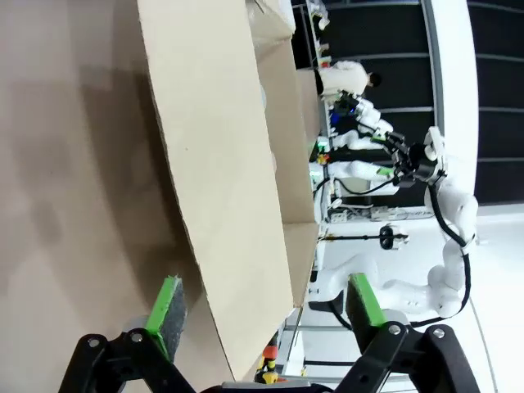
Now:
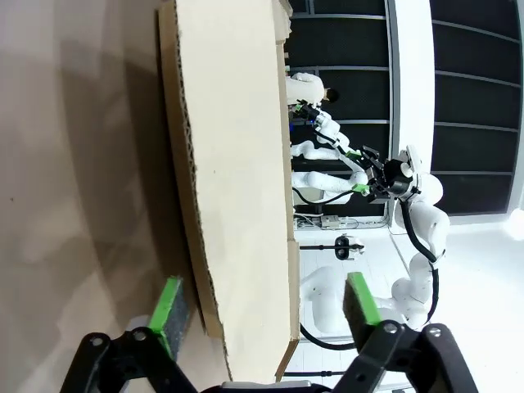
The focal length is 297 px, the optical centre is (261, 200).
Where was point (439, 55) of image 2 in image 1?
[478, 38]
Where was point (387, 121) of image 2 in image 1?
[432, 108]
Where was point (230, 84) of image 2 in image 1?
[198, 85]
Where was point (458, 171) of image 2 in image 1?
[507, 158]
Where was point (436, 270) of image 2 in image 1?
[467, 255]
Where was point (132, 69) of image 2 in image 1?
[139, 77]
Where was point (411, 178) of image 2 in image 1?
[436, 161]
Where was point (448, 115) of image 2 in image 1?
[492, 99]
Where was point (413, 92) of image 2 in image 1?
[455, 77]
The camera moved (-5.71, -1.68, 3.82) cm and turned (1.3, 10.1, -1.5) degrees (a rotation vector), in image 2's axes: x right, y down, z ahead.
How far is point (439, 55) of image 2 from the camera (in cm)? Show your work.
Match in image 1: (478, 38)
Lens distortion: too large to triangulate
Depth by eye ≈ 360.5 cm
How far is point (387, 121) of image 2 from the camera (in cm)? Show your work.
Match in image 1: (432, 108)
Lens distortion: too large to triangulate
Depth by eye ≈ 435.6 cm
